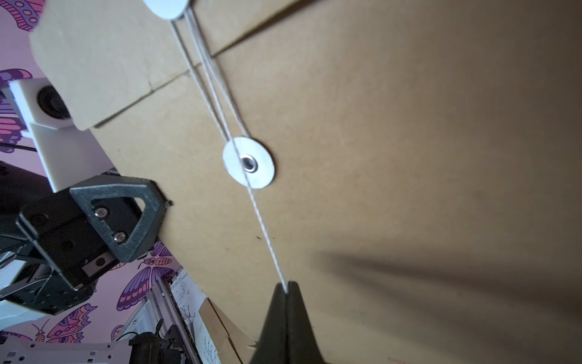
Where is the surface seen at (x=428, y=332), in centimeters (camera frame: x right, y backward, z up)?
(6.1, -8.7, -6.1)

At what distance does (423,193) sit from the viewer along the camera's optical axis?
61 millimetres

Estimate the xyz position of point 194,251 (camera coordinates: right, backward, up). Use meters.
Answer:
(-0.067, -0.150, -0.050)

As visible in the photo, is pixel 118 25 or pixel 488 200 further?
pixel 118 25

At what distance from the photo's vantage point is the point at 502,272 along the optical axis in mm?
60

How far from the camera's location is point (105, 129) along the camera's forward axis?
12.2 centimetres

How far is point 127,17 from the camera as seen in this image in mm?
75

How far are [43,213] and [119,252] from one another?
0.05 m

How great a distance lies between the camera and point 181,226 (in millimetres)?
140

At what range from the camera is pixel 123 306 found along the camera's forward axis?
2.293 feet

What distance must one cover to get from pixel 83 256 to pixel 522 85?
239 mm

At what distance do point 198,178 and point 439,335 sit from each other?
0.415ft

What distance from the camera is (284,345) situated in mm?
64

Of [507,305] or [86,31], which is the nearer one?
[507,305]

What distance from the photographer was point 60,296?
0.710 feet

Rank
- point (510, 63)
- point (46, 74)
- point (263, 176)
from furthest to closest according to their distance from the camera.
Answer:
point (46, 74) → point (263, 176) → point (510, 63)

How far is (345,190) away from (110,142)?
0.469 ft
